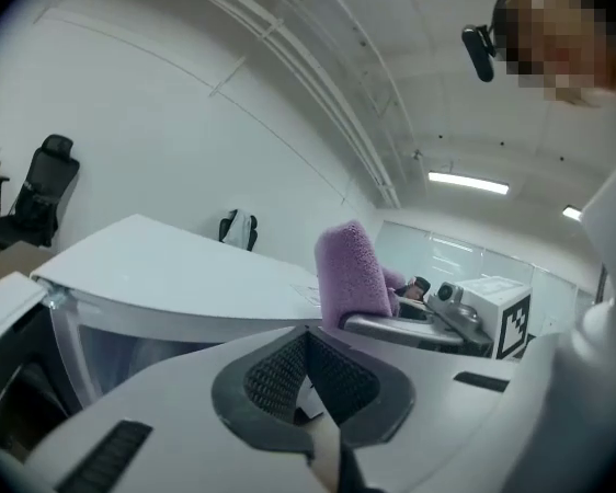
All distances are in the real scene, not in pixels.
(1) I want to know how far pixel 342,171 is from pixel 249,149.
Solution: 1.69 m
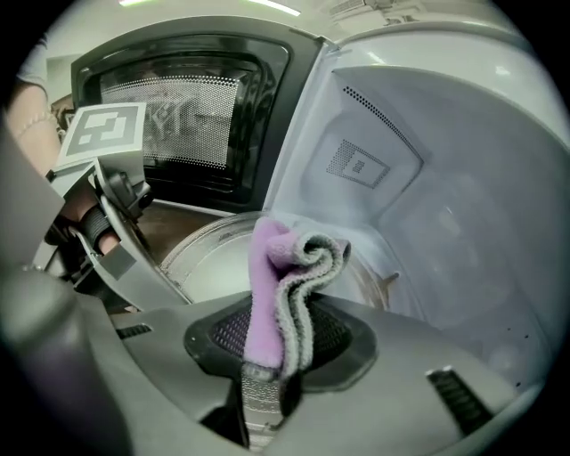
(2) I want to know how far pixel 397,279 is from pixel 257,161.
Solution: 0.30 m
